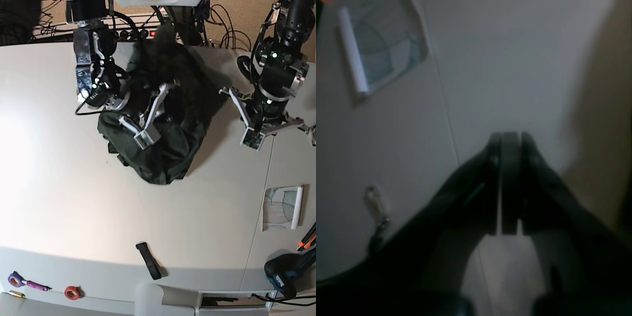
lens-to-point [525, 249] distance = 192 millimetres
lens-to-point [497, 281] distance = 200 millimetres
lens-to-point [422, 166] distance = 255 millimetres
